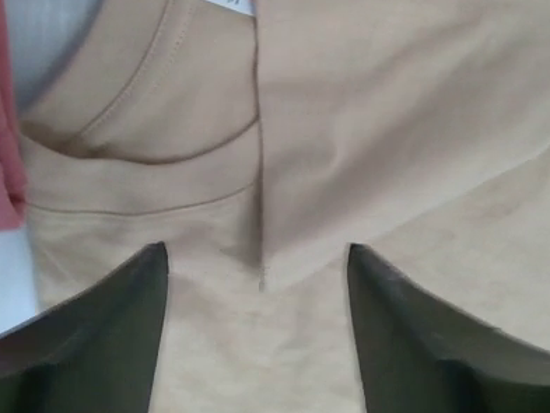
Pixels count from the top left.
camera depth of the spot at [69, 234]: 0.219 metres.
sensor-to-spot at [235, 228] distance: 0.237 metres.
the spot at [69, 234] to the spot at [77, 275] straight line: 0.018 metres.
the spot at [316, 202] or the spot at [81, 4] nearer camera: The spot at [81, 4].
